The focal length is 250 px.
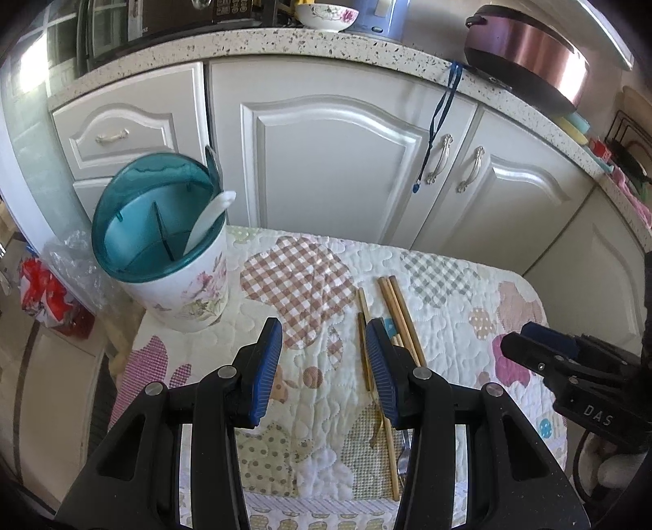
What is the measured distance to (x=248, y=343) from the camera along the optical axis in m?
0.236

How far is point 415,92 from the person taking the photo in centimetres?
29.6

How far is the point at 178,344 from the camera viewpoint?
22.1 cm

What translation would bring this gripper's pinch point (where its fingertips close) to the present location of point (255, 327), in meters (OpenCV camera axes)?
(-0.069, 0.028, 0.118)

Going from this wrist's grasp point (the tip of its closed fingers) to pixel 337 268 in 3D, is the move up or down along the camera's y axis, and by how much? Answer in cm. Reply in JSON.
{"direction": "up", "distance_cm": 3.3}

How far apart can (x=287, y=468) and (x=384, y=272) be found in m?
0.248

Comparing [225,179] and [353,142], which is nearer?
[353,142]

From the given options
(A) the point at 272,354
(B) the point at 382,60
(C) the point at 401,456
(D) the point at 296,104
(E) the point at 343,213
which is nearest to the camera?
(A) the point at 272,354

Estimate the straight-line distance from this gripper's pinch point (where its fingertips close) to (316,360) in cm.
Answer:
11.9

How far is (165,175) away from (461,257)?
2.141 feet

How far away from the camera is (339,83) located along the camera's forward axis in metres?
0.300

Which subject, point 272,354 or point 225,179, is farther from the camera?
point 225,179

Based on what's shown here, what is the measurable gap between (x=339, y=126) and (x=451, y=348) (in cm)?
36.0

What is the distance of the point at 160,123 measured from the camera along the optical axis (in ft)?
1.058

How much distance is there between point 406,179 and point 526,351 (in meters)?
0.381

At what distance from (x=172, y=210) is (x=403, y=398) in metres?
0.244

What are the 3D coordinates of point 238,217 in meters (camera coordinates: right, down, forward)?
(-0.188, -0.109, 0.537)

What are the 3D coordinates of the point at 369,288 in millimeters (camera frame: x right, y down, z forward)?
(56, 26, 296)

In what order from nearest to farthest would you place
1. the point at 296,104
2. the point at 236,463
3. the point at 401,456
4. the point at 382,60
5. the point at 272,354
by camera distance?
the point at 236,463
the point at 272,354
the point at 401,456
the point at 382,60
the point at 296,104

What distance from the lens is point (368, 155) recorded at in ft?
1.311

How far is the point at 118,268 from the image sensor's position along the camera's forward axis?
0.151 m

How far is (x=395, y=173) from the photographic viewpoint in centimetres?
42.2

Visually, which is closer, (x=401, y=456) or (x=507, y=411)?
(x=507, y=411)

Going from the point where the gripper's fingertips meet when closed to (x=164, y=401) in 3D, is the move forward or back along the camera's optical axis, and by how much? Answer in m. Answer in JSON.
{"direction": "back", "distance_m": 0.072}

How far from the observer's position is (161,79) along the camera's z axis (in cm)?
25.5

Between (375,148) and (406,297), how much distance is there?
25.6cm

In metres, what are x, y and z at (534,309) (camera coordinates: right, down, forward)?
(0.356, 0.072, 0.305)
